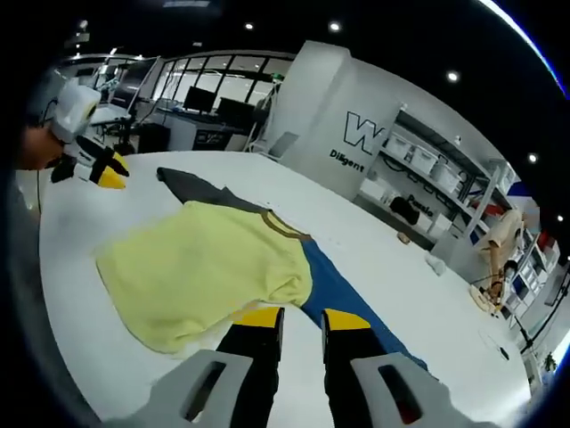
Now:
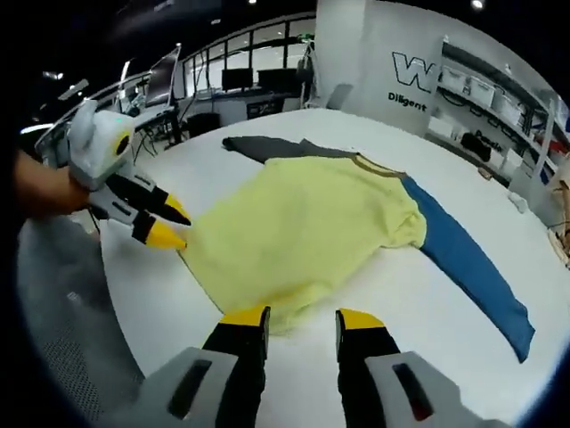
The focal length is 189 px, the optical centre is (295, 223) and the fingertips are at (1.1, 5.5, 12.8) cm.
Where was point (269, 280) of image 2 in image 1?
[160, 308]
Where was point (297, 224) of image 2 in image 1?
[189, 268]
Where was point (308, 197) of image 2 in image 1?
[207, 244]
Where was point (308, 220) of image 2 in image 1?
[199, 267]
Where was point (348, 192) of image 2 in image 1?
[245, 246]
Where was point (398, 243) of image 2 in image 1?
[277, 300]
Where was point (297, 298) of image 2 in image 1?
[180, 327]
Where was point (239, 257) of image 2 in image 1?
[141, 282]
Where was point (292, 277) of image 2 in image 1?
[176, 311]
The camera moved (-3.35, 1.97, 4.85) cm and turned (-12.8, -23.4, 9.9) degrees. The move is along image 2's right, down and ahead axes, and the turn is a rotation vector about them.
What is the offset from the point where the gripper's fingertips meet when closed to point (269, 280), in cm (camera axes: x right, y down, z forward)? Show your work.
Match in image 1: (160, 308)
Lens distortion: too large to triangulate
Depth by eye: about 15.5 cm
Right of the camera: about -2.3 cm
Down from the camera: about 4.9 cm
From the fingertips = (right, down, depth) - fingertips = (-2.3, 4.9, 15.5) - (1.1, 5.5, 12.8) = (-3.4, -0.6, 2.7) cm
Between the fingers? no
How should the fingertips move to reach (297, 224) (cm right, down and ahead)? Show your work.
Match in image 1: (189, 268)
Lens distortion: too large to triangulate
Depth by eye: about 19.5 cm
Right of the camera = (x - centre x) * depth / focal length = (297 - 295) * 19.5 / 189 = 0.2 cm
Down from the camera = (y - centre y) * depth / focal length = (224 - 223) * 19.5 / 189 = 0.1 cm
From the fingertips = (right, down, depth) - fingertips = (0.2, 0.1, 19.5) - (1.1, 5.5, 12.8) = (-0.9, -5.4, 6.7) cm
Between the fingers? no
